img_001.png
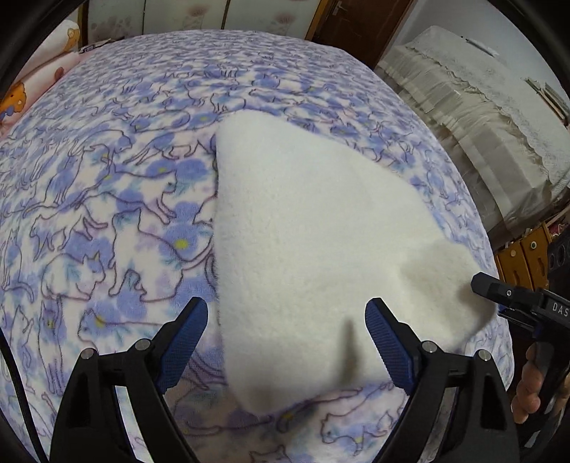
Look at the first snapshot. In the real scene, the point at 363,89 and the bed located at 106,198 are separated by 74.5 cm, point to point.
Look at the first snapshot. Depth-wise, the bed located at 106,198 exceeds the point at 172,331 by 12.5 cm.
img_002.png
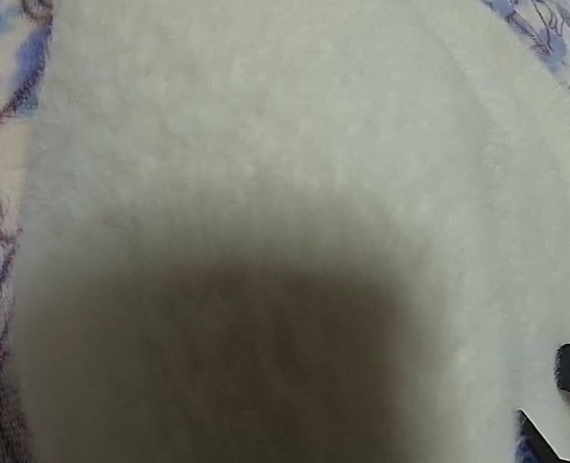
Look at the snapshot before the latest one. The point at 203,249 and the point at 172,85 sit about 40.5 cm from each other.
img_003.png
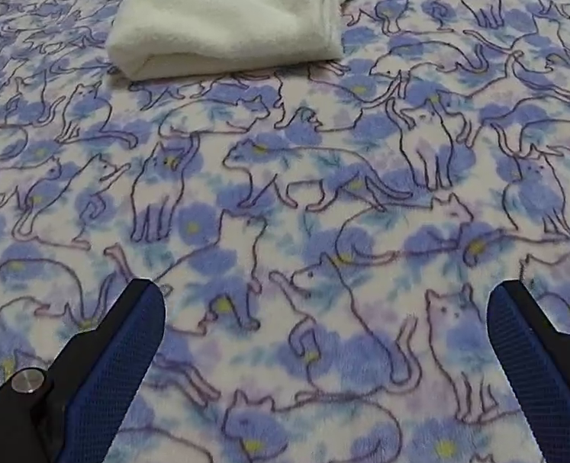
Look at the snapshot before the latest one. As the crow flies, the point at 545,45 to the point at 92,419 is 41.0 cm.
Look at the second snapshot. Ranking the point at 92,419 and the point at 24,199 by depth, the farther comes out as the point at 24,199.
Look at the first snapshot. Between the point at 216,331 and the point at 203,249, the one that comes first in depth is the point at 216,331.
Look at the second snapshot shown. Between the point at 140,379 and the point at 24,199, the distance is 6.5 cm.
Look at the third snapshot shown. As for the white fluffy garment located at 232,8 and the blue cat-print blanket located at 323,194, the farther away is the white fluffy garment.
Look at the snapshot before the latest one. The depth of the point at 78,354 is 7.7 cm.
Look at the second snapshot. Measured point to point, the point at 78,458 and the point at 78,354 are 2.3 cm apart.
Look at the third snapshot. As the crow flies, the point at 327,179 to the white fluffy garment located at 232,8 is 23.7 cm.
